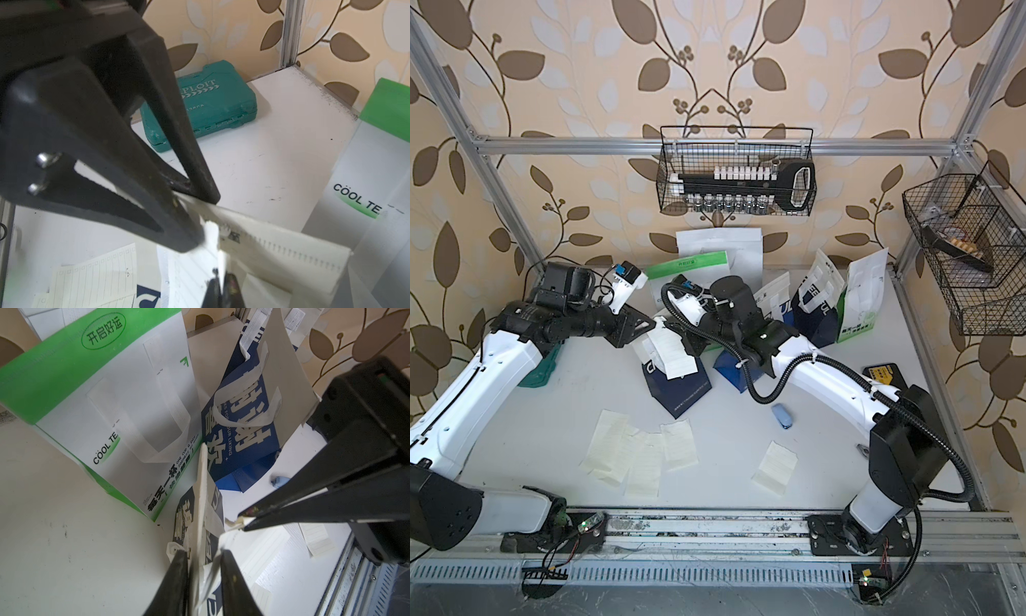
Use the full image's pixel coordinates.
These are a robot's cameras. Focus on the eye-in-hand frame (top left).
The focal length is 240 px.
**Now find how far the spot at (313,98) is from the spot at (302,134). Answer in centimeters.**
12.2 cm

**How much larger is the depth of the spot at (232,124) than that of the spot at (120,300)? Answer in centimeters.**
17.5 cm

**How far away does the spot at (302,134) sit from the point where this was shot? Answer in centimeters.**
50.0 cm

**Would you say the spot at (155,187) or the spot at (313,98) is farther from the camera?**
The spot at (313,98)

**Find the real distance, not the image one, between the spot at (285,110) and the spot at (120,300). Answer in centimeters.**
46.8 cm

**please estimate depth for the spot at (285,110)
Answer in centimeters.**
55.4 cm

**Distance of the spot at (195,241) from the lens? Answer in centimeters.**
11.2 cm

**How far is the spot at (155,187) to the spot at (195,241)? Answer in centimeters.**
3.3 cm

